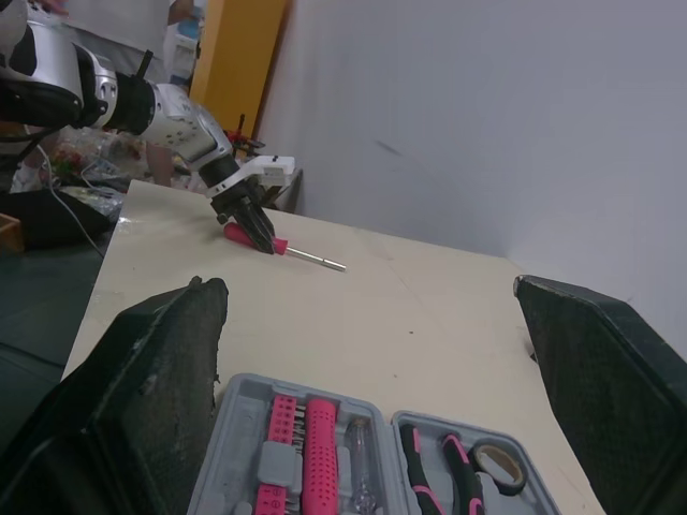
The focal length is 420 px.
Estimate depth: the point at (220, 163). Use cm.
Around 50.7 centimetres
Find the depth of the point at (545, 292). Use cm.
Around 8.7 centimetres
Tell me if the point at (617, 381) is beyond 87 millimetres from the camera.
No
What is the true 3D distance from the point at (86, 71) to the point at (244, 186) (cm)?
Around 19.6 centimetres
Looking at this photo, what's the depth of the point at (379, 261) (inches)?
Around 26.4 inches
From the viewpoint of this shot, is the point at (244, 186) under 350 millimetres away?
No
